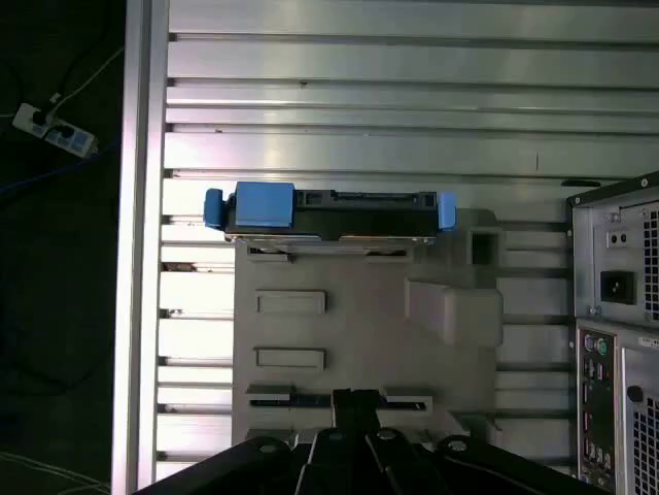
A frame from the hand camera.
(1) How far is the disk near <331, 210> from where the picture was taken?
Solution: 19.3 cm
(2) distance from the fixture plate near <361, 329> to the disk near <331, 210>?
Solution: 16.8 cm
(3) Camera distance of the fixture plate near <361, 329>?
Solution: 33.6 cm
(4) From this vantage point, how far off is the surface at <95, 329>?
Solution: 117.3 cm
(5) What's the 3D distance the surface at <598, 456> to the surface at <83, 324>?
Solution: 125.7 cm
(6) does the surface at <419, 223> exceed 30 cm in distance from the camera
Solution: no
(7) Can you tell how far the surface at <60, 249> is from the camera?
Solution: 117.6 cm
